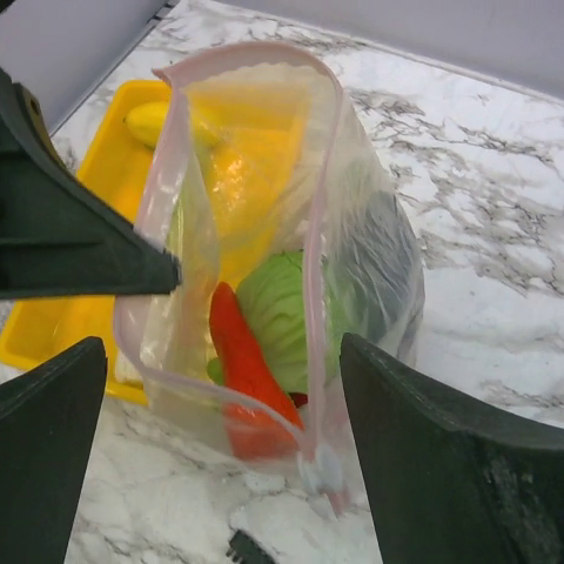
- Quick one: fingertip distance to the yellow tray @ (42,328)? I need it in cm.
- around 41.1 centimeters
